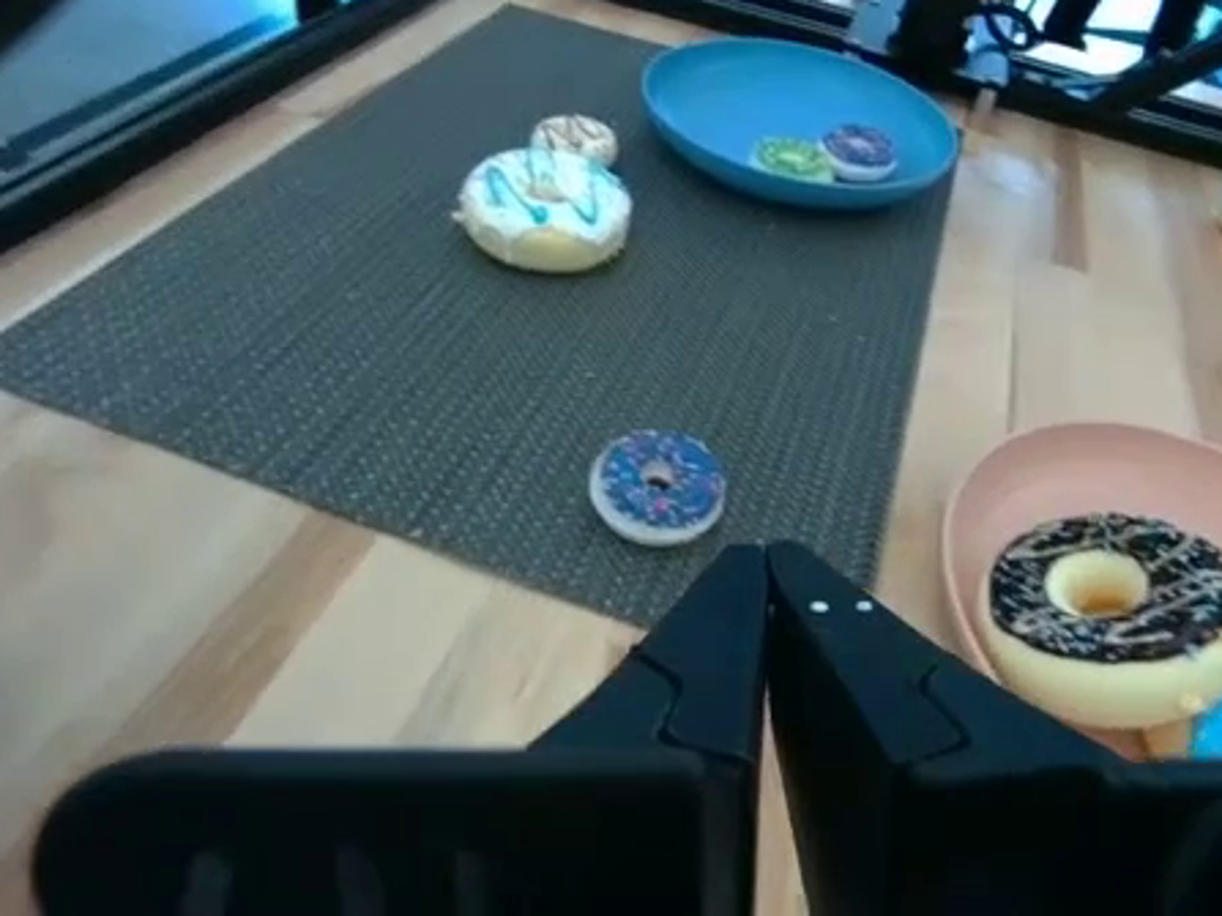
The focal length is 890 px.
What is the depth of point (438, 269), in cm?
42.5
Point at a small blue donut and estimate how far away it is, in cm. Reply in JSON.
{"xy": [657, 468], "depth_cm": 33.1}
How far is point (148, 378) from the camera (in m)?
0.344
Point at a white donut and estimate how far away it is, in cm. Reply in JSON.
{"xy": [548, 206], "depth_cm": 42.6}
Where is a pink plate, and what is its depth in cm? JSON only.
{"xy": [1070, 468], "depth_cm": 37.2}
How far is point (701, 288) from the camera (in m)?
0.448
